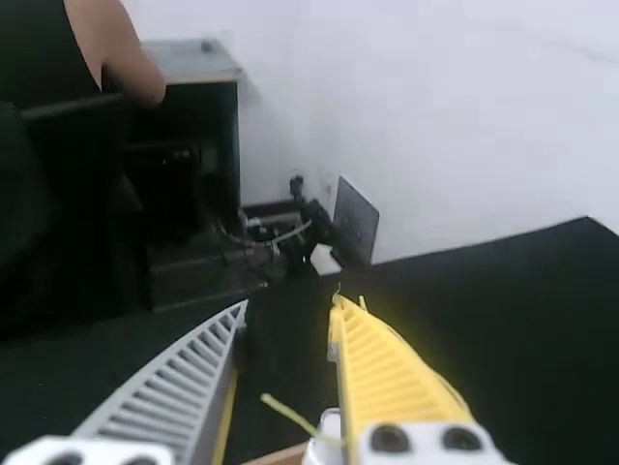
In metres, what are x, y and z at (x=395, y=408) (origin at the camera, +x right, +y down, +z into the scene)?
(0.019, 0.036, 0.087)

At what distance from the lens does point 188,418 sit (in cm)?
8.5

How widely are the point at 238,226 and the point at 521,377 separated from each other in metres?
1.465

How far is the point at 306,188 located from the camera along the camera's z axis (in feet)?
6.125

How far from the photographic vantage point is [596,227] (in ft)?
2.277

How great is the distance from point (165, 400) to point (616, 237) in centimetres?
77.3

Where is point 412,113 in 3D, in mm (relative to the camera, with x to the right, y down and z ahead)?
(282, -282, 1090)

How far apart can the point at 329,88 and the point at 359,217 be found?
472 mm

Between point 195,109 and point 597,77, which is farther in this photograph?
point 195,109

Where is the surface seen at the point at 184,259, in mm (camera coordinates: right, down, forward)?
(-443, 122, 1689)

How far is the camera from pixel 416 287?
0.566 m

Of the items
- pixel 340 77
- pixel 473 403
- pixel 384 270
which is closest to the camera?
pixel 473 403

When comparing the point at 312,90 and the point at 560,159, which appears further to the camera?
the point at 312,90

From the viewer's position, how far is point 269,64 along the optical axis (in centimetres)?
174.4

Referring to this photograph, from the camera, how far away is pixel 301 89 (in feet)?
5.774

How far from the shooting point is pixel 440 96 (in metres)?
0.981

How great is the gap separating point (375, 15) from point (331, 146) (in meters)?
0.482

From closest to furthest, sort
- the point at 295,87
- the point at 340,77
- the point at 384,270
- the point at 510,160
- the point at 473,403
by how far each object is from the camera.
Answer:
1. the point at 473,403
2. the point at 384,270
3. the point at 510,160
4. the point at 340,77
5. the point at 295,87

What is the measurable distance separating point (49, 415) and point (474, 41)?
0.911 m

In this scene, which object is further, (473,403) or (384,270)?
(384,270)

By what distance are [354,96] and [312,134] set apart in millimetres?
372

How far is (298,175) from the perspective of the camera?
193.6cm

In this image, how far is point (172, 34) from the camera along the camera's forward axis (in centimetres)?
167.4
